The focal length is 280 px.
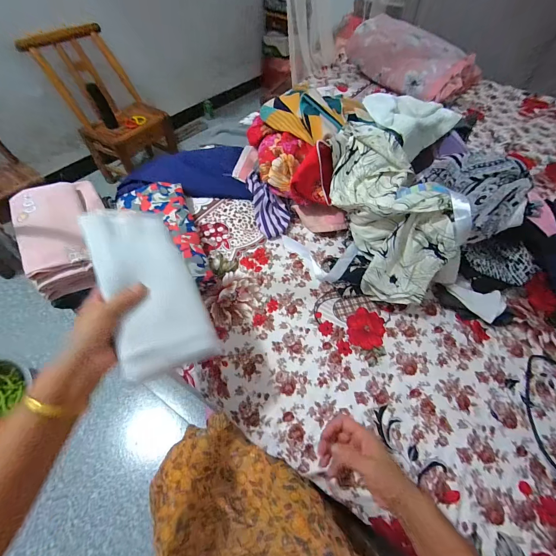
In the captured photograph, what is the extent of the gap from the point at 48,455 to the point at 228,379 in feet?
0.829

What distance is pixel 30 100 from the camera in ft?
3.786

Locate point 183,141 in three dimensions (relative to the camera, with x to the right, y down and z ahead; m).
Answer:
(-0.613, -0.891, 1.807)

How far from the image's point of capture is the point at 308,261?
2.078 feet

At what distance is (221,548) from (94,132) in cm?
156.5

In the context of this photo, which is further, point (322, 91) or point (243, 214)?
point (322, 91)

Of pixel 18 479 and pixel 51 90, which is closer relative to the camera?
pixel 18 479

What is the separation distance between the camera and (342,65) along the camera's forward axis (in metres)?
1.289

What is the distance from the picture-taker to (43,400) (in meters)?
0.269

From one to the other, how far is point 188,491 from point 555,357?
69.8 centimetres

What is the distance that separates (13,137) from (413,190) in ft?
4.994

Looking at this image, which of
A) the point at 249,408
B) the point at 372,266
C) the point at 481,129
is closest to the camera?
the point at 249,408

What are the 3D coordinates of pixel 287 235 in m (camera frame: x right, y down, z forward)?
(0.024, -0.103, 0.679)

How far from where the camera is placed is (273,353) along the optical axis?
1.690 ft

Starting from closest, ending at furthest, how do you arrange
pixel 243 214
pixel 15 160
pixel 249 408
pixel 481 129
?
pixel 249 408 < pixel 243 214 < pixel 481 129 < pixel 15 160

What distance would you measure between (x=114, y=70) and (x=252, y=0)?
1216 millimetres

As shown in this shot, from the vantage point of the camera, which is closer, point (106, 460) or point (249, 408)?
point (249, 408)

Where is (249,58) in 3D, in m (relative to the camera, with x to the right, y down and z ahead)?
(-0.213, -1.659, 2.097)

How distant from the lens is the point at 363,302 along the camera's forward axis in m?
0.582

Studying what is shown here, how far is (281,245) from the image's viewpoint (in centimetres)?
66.2

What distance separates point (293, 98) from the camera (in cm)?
70.2

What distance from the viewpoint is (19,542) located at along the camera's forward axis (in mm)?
675

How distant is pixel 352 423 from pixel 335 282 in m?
0.284
